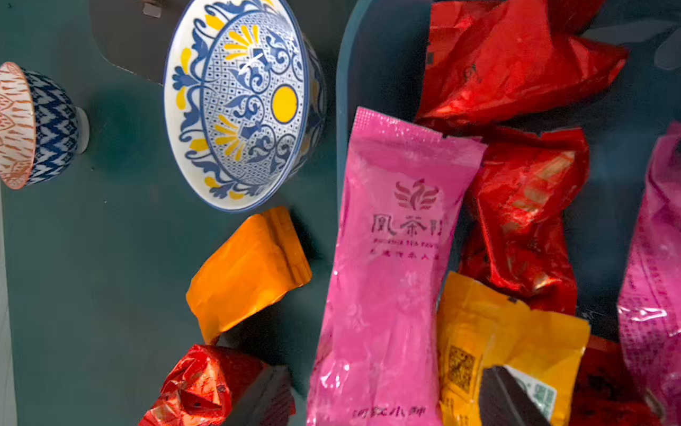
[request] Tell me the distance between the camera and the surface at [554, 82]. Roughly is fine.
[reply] Approx. 125 mm
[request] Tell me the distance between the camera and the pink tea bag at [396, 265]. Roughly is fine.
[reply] Approx. 133 mm
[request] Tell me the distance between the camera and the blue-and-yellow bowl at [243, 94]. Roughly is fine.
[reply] Approx. 242 mm
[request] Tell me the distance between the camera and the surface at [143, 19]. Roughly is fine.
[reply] Approx. 300 mm
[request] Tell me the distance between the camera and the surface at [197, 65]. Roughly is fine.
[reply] Approx. 231 mm
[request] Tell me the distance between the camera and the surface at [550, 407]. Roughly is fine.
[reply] Approx. 111 mm
